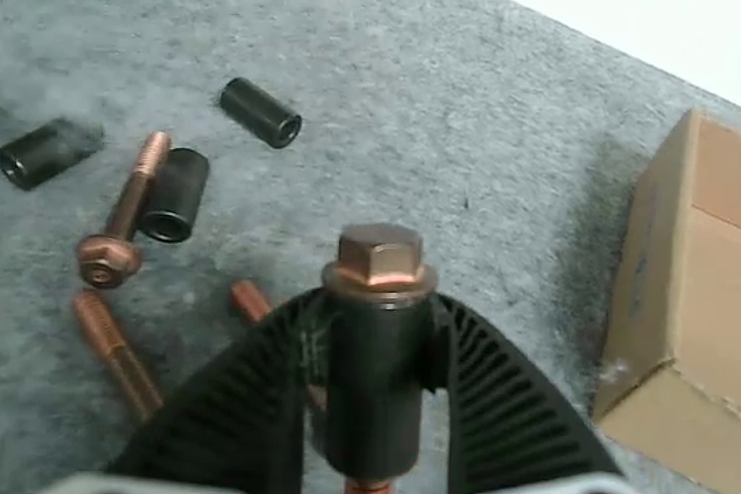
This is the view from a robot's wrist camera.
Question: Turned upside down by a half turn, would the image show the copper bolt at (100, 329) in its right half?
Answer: Yes

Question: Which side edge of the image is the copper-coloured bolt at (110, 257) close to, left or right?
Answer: Left

